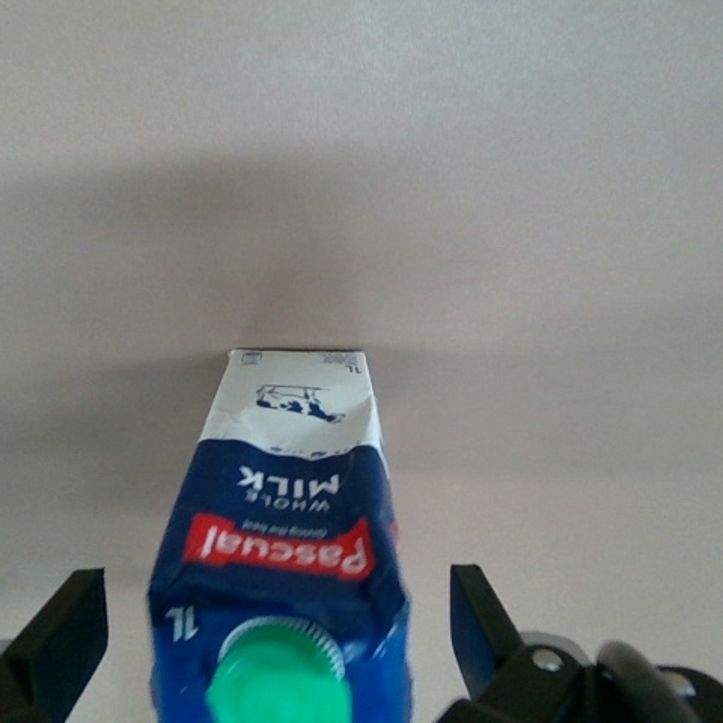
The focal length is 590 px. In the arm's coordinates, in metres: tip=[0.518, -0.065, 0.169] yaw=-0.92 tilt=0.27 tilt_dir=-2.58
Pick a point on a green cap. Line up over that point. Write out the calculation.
Green cap: at (280, 666)
Going straight down, the gripper lands at: (280, 558)
Gap right in the image ~ 0.001 m
Gap up in the image ~ -0.015 m
Image right, in the arm's axes = (cos(yaw), sin(yaw)) = (cos(-0.92), sin(-0.92)) = (0.606, -0.796)
Image up, in the arm's axes = (-sin(yaw), cos(yaw)) = (0.796, 0.606)
Move = gap right * image right + gap up * image up = 0.001 * (0.606, -0.796) + (-0.015) * (0.796, 0.606) = (-0.011, -0.010) m
Goal = tip + move = (0.518, -0.065) + (-0.011, -0.010) = (0.507, -0.075) m
Length of the move = sqrt((-0.011)**2 + (-0.010)**2) = 0.015 m
Lined up already (within 0.02 m)? 0.015 < 0.02, so yes
